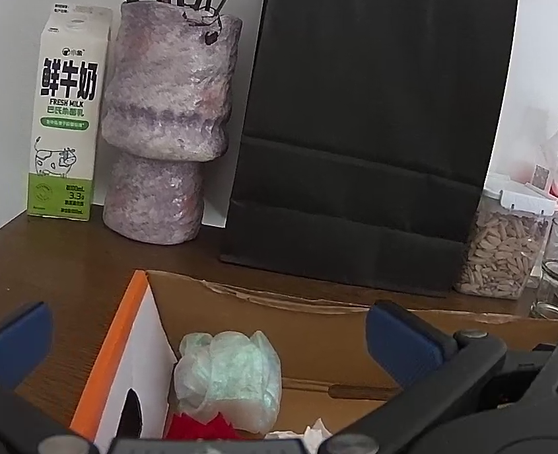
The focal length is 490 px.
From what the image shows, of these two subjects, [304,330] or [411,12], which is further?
[411,12]

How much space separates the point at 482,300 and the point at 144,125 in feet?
1.347

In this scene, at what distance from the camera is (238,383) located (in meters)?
0.245

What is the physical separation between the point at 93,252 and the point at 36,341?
35.3 cm

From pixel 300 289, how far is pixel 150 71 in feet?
0.823

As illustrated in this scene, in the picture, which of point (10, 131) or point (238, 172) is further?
point (10, 131)

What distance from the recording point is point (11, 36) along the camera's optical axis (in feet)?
1.711

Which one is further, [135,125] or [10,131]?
[10,131]

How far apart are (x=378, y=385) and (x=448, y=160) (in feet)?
0.807

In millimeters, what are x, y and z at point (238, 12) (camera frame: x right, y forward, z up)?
(-41, 512, 238)

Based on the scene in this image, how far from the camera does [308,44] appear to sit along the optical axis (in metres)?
0.444

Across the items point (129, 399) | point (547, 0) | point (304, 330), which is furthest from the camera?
point (547, 0)

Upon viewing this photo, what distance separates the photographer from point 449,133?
1.523 ft

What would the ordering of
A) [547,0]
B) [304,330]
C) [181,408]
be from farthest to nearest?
[547,0] > [304,330] > [181,408]

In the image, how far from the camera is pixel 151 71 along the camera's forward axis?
16.84 inches

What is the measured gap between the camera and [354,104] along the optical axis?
0.461 metres

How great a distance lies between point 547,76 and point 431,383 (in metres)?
0.615

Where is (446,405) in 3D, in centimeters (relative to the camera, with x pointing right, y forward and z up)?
(2.8, 7.4, -2.9)

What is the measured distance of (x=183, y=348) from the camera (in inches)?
10.64

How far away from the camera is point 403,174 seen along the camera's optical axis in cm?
47.8

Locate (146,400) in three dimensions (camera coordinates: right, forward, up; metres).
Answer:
(-0.064, 0.233, -0.089)

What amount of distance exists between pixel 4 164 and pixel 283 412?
0.498 m

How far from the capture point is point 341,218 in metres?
0.490
